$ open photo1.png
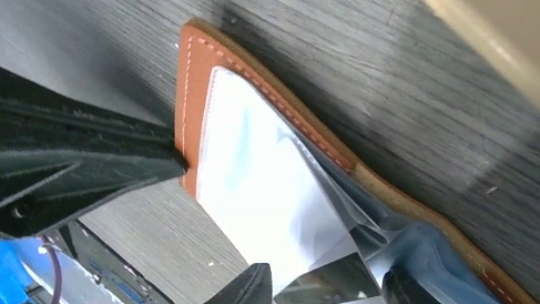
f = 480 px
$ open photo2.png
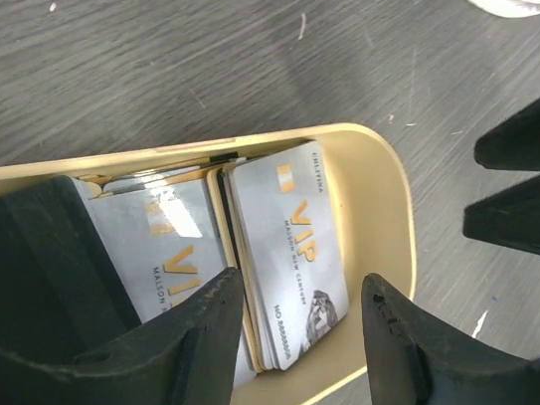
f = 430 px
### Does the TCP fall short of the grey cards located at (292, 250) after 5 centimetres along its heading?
no

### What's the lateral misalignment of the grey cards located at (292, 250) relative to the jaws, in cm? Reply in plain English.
Best guess: 0.3 centimetres left.

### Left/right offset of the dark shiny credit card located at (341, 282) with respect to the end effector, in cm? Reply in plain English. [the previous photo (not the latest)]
About 0.5 centimetres right, I think.

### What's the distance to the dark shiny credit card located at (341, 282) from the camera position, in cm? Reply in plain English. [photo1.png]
The dark shiny credit card located at (341, 282) sits about 14.3 centimetres away.

